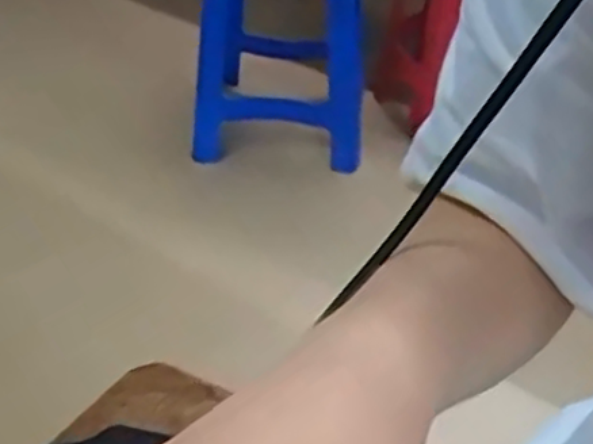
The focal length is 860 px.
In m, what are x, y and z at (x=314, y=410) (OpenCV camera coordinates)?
(0.005, 0.048, 0.219)

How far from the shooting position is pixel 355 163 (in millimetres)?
1724

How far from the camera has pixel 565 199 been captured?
31.7 centimetres

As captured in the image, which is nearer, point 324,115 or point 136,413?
point 136,413

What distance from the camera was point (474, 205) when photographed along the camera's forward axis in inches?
13.87

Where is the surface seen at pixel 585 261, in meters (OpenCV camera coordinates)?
(0.116, 0.016, 0.340)

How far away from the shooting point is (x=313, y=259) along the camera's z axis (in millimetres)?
1855

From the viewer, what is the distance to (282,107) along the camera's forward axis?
1.694 m

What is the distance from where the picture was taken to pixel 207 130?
1.676 metres

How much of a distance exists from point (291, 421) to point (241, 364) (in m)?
1.611

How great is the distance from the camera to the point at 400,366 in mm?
241

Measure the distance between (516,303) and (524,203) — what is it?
4.1cm

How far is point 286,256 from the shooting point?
183.9 centimetres

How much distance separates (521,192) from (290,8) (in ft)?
7.239

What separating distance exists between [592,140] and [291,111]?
4.592ft

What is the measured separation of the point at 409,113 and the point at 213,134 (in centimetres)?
46.2

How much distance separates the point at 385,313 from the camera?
0.262 meters

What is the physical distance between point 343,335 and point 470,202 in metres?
0.123

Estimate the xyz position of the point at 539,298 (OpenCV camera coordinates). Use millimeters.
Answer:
(102, 32, 354)
